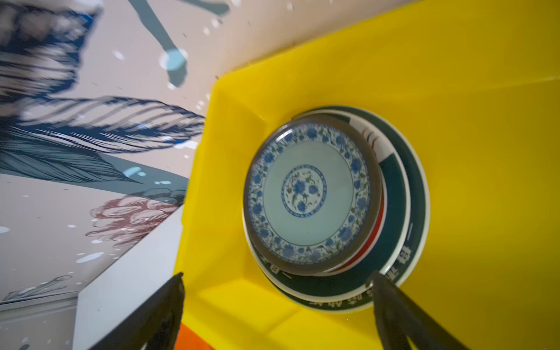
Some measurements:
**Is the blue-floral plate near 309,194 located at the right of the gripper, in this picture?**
yep

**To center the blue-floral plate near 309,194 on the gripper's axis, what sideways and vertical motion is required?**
Move 1.3 in right and 1.0 in down.

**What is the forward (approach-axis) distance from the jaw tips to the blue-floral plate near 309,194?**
That'd be 4.6 in.

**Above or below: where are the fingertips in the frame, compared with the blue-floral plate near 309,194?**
The fingertips appear below the blue-floral plate near 309,194 in the frame.

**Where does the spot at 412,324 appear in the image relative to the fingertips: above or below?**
The spot at 412,324 appears below the fingertips in the image.

